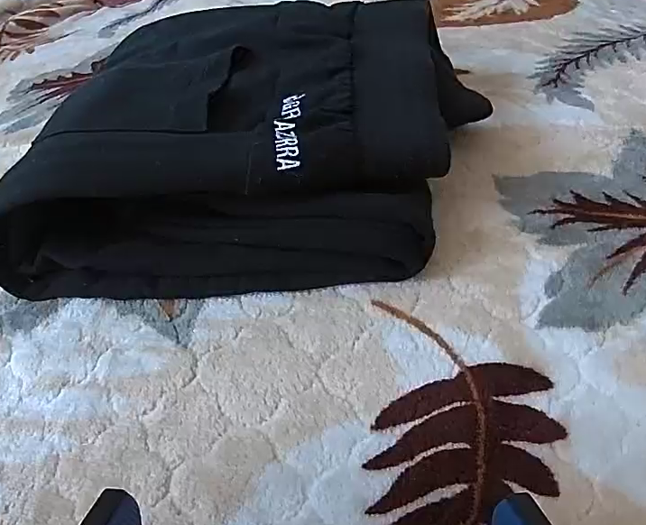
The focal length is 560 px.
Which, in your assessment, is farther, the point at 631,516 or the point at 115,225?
the point at 115,225

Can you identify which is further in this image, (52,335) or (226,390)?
(52,335)

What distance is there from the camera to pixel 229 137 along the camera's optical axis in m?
0.205

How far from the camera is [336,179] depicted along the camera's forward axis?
0.641 feet

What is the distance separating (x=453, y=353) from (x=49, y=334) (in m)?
0.153

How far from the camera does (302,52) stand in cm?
25.3

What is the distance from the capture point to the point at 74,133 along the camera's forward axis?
0.705 feet

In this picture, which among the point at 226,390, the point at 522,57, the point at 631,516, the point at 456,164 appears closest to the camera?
the point at 631,516

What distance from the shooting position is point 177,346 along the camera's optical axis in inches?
7.45

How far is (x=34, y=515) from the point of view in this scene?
14.2 centimetres

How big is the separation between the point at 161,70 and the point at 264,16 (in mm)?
61

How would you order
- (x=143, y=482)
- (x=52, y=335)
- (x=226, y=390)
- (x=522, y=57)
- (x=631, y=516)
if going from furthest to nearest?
(x=522, y=57)
(x=52, y=335)
(x=226, y=390)
(x=143, y=482)
(x=631, y=516)

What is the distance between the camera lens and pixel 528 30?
35.9cm

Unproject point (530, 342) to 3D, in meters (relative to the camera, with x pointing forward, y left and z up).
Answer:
(0.175, -0.069, -0.025)

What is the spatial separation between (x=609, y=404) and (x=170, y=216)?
17.0cm

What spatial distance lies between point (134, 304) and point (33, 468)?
0.248 feet

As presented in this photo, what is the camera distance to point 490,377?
0.167 meters

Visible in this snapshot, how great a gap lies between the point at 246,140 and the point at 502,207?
0.107 m

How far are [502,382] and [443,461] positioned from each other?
0.113ft

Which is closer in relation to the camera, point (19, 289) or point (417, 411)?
point (417, 411)

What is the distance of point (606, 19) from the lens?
374 mm

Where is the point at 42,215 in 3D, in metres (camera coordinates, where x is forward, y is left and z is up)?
(0.200, 0.110, 0.022)

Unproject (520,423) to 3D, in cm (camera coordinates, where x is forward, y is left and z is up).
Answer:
(15.4, -5.9, -4.7)
